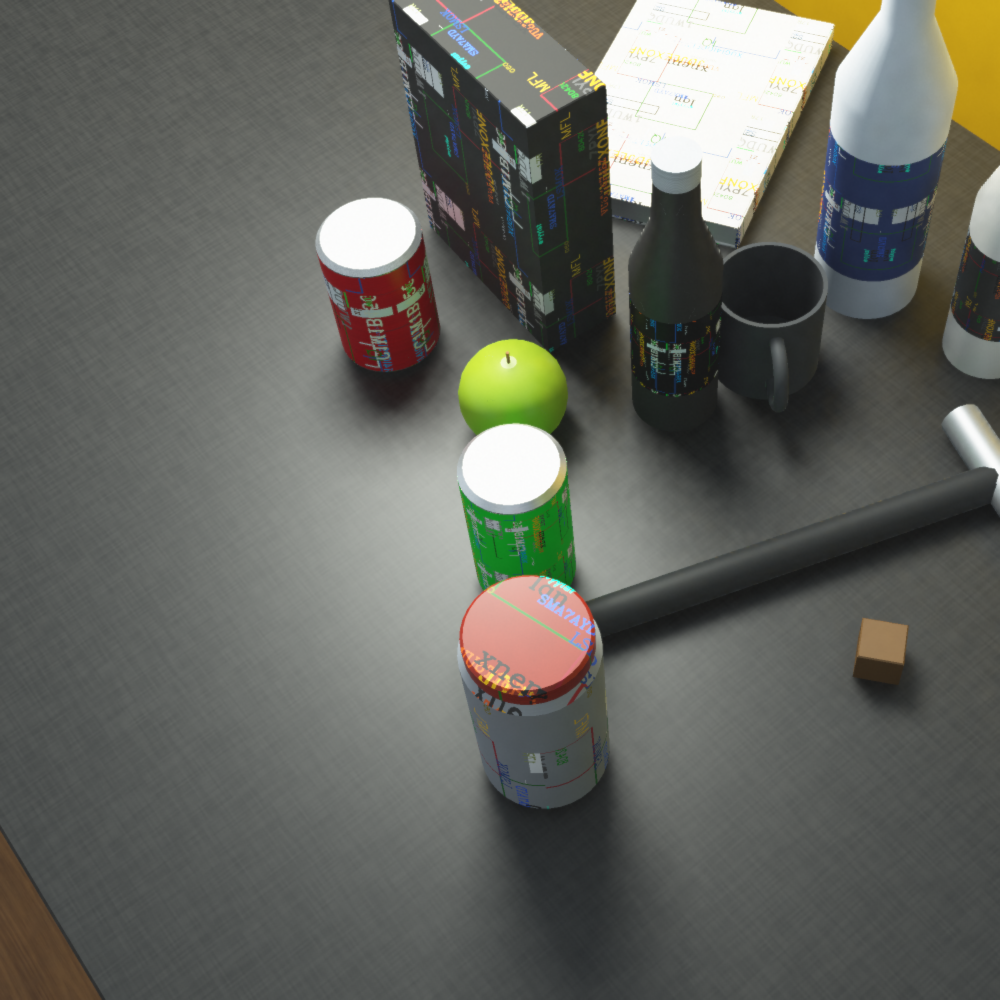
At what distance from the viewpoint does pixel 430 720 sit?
0.937 m

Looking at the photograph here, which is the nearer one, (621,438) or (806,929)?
(806,929)

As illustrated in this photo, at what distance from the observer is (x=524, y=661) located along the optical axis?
0.783 metres

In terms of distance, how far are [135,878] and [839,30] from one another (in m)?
1.135

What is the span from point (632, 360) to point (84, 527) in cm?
39.8

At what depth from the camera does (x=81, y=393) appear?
3.652 feet

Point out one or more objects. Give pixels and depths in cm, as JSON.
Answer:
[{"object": "mug", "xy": [771, 298], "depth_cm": 107.3}]

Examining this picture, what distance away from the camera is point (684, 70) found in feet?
3.992

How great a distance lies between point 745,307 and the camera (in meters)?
1.080

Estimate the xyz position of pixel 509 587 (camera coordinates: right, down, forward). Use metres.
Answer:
(0.005, 0.047, 0.809)

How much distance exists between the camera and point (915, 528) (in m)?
0.971

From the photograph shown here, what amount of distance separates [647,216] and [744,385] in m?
0.181

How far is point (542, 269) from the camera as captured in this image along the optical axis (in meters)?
1.020

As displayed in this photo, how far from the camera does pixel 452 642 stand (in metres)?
0.967

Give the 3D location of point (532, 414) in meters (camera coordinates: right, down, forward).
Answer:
(0.022, -0.057, 1.000)

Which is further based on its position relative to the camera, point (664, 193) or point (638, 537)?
point (638, 537)

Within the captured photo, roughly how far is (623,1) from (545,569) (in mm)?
611

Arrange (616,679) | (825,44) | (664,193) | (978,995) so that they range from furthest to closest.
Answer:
1. (825,44)
2. (616,679)
3. (664,193)
4. (978,995)
